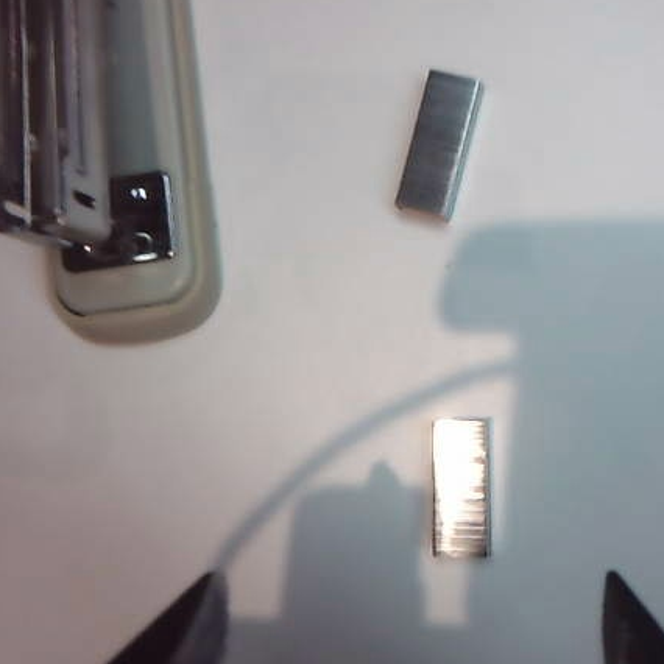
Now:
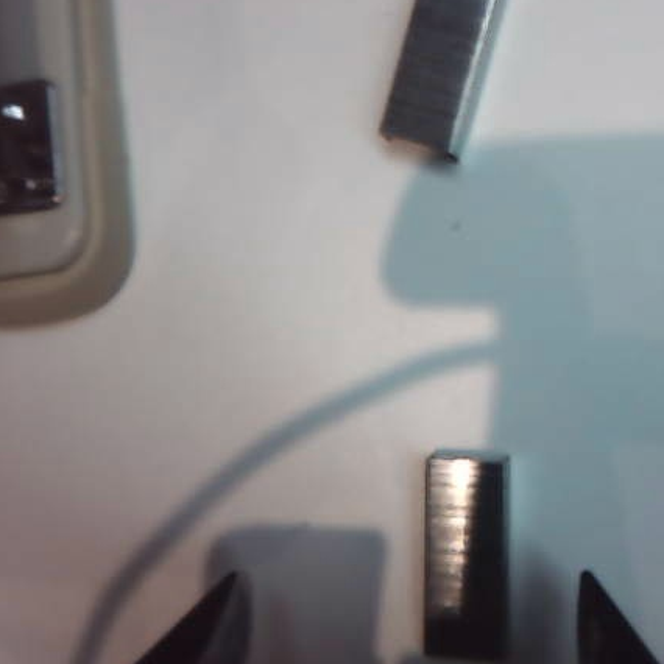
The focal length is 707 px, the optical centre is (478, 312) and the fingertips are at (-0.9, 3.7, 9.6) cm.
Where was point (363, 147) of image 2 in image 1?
[382, 214]
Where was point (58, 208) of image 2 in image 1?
[172, 259]
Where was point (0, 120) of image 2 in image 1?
[130, 199]
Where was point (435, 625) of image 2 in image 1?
[439, 536]
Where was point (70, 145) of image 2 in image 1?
[182, 217]
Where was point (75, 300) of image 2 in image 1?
[181, 323]
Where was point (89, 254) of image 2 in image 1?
[194, 291]
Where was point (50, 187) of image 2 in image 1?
[167, 246]
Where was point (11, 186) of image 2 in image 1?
[139, 244]
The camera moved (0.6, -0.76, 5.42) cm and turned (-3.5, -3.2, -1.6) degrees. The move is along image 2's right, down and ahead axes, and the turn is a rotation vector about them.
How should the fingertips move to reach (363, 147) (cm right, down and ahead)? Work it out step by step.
In image 1: (382, 214)
Lens distortion: small
Corrected for the turn = (382, 214) rotated by (3.5, 3.2, 1.6) degrees = (425, 168)
Parallax in x = 425 - 363 = 62 px
Pixels from centre = 425 - 478 = -53 px
Depth = (focal length * move right - pixels from centre * move ahead) / parallax = (707 * 0.6 - (-53) * 5.42) / 62 = (424.2 - (-287.26)) / 62 = 711.46 / 62 = 11.5 cm
Right of the camera = (x - centre x) * depth / focal length = (363 - 478) * 11.5 / 707 = -1.9 cm
Down from the camera = (y - centre y) * depth / focal length = (147 - 312) * 11.5 / 707 = -2.7 cm
From the fingertips = (right, down, depth) - fingertips = (-1.9, -2.7, 11.5) - (-0.9, 3.7, 9.6) = (-1.0, -6.4, 1.9) cm
If I closed now, would that point be between the fingertips? no
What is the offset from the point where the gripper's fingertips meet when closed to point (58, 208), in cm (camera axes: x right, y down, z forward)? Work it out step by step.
In image 1: (172, 259)
Lens distortion: small
Corrected for the turn = (172, 259) rotated by (3.5, 3.2, 1.6) degrees = (218, 209)
Parallax in x = 218 - 58 = 160 px
Pixels from centre = 218 - 478 = -260 px
Depth = (focal length * move right - pixels from centre * move ahead) / parallax = (707 * 0.6 - (-260) * 5.42) / 160 = (424.2 - (-1409.2)) / 160 = 1833.4 / 160 = 11.5 cm
Right of the camera = (x - centre x) * depth / focal length = (58 - 478) * 11.5 / 707 = -6.8 cm
Down from the camera = (y - centre y) * depth / focal length = (208 - 312) * 11.5 / 707 = -1.7 cm
From the fingertips = (right, down, depth) - fingertips = (-6.8, -1.7, 11.5) - (-0.9, 3.7, 9.6) = (-5.9, -5.4, 1.9) cm
If I closed now, would that point be between the fingertips? no
